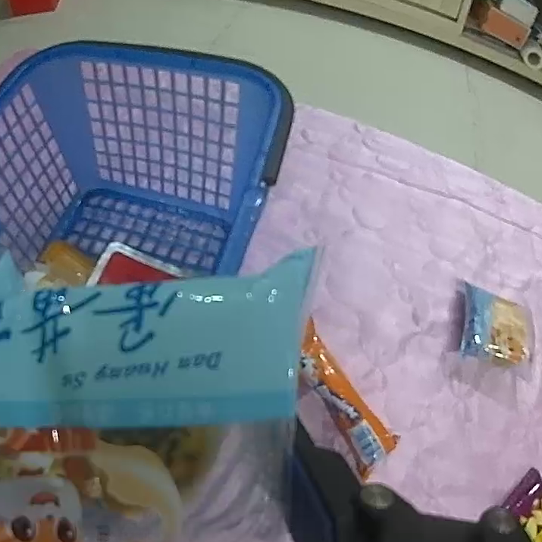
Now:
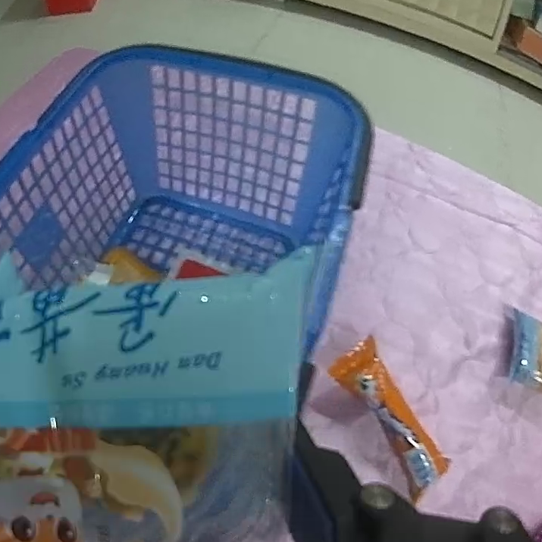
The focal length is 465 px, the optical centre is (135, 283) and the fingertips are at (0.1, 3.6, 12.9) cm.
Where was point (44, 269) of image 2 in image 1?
out of view
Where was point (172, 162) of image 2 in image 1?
[110, 154]
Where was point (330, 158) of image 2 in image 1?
[253, 138]
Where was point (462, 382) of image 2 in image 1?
[411, 358]
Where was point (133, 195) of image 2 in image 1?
[74, 188]
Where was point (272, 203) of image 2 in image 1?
[209, 188]
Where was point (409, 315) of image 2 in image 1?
[354, 294]
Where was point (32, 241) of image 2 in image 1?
out of view
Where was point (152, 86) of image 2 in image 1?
[84, 80]
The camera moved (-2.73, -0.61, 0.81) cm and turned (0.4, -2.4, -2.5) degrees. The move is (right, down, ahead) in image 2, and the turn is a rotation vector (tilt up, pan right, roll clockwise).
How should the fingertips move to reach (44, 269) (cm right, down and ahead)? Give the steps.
Same point in image 1: out of view, so can't triangulate
Depth by eye ≈ 29.2 cm
Right of the camera = (x − centre x) × depth / focal length = (44 − 135) × 29.2 / 465 = -5.7 cm
Down from the camera = (y − centre y) × depth / focal length = (269 − 283) × 29.2 / 465 = -0.9 cm
Offset = (right, down, depth) − fingertips = (-5.7, -0.9, 29.2) − (0.1, 3.6, 12.9) = (-5.8, -4.5, 16.3) cm
Between the fingers? no
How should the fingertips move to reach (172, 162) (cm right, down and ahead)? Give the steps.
Same point in image 1: (110, 154)
Lens distortion: small
Without the rotation = (110, 154) rotated by (-0.4, 2.4, 2.5) degrees = (135, 157)
Disparity in x = 135 − 172 = -37 px
Pixels from centre = 135 − 135 = 0 px
Depth = (focal length × move right − pixels from centre × move ahead) / disparity = (465 × (-2.73) − 0 × 0.81) / (-37) = (-1269.45 − 0) / (-37) = -1269.45 / (-37) = 34.3 cm
Right of the camera ≈ 2.8 cm
Down from the camera ≈ -9.2 cm
Offset = (right, down, depth) − fingertips = (2.8, -9.2, 34.3) − (0.1, 3.6, 12.9) = (2.7, -12.8, 21.4) cm
Between the fingers? no
